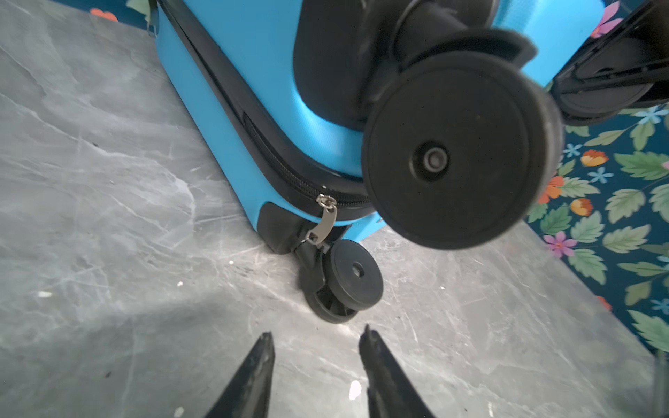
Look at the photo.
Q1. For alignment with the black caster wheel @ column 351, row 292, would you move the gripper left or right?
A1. right

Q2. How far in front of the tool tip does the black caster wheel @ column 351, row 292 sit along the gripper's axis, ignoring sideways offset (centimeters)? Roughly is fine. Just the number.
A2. 7

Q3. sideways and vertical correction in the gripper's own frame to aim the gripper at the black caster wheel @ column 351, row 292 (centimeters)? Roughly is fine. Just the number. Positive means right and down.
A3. 2, 5

